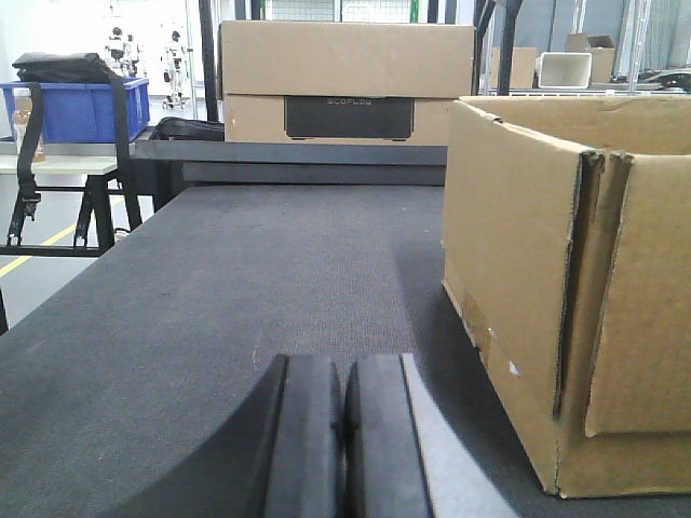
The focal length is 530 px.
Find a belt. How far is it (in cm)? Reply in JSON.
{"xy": [247, 281], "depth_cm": 59.3}
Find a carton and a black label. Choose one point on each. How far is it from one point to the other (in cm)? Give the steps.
Carton: pixel (561, 281), depth ≈ 26.4 cm
Black label: pixel (349, 118), depth ≈ 101.9 cm
Gap across the image ≈ 25.9 cm
Depth gap = 101.9 - 26.4 = 75.5 cm
Distance = sqrt(gap across the image^2 + depth gap^2) = sqrt(25.9^2 + 75.5^2) = 79.8 cm
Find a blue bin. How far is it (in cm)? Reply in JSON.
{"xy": [76, 108], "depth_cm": 149.9}
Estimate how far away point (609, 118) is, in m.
0.539
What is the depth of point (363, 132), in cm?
102.7
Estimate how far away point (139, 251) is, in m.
0.689
